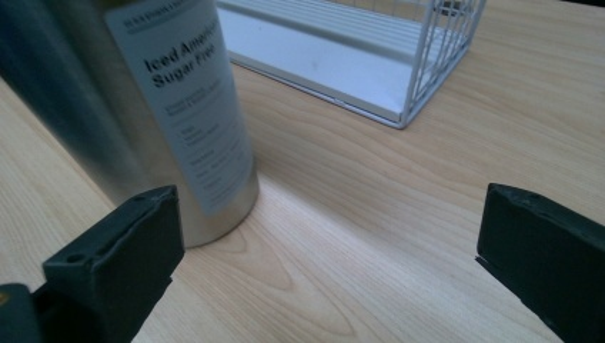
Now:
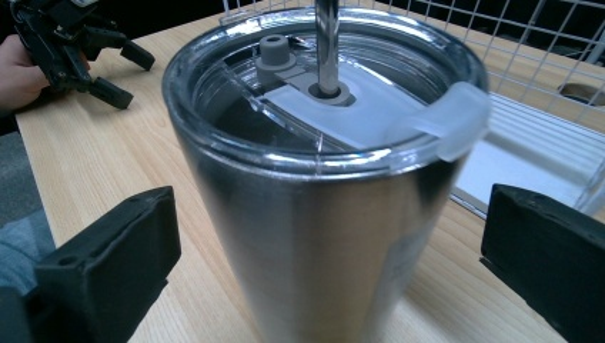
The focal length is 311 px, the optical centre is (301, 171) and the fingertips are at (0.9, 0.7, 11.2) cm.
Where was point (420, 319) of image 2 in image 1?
[287, 194]
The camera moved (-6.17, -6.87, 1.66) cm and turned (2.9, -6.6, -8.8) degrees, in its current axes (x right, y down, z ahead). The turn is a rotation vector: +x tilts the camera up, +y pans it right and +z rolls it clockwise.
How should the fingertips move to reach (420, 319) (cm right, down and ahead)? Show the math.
Match in image 1: (287, 194)
Lens distortion: small
With the camera's turn undone = (287, 194) rotated by (-2.9, 6.6, 8.8) degrees = (318, 210)
Disparity in y = 210 − 319 = -109 px
Pixels from centre = 210 − 171 = 39 px
Depth = (focal length × move down − pixels from centre × move ahead) / disparity = (311 × (-6.87) − 39 × 1.66) / (-109) = (-2136.57 − 64.74) / (-109) = -2201.31 / (-109) = 20.2 cm
Right of the camera = (x − centre x) × depth / focal length = (420 − 301) × 20.2 / 311 = 7.7 cm
Down from the camera = (y − centre y) × depth / focal length = (319 − 171) × 20.2 / 311 = 9.6 cm
Offset = (right, down, depth) − fingertips = (7.7, 9.6, 20.2) − (0.9, 0.7, 11.2) = (6.8, 8.9, 9.0) cm
Would closing now pinch that exact spot? no
